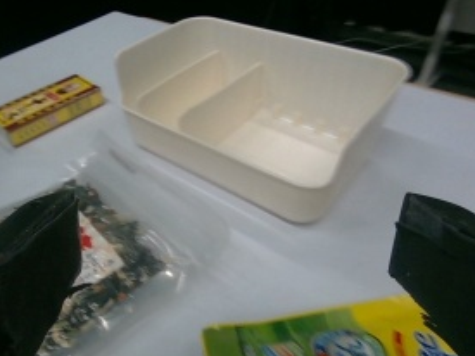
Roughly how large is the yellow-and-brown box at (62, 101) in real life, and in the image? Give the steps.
Physical size ≈ 11.7 cm
Opposite edges: (2, 128), (97, 86)
Size in the image = √((97 − 2)² + (128 − 86)²) = 104 px
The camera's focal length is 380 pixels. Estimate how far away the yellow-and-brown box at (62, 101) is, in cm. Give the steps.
Depth = focal length × physical size ÷ size in the image = 380 × 11.7 ÷ 104 = 42.8 cm
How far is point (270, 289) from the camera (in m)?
0.265
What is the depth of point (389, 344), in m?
0.211
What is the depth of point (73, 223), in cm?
8.6
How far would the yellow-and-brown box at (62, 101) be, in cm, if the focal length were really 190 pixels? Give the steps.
Depth = focal length × physical size ÷ size in the image = 190 × 11.7 ÷ 104 = 21.4 cm
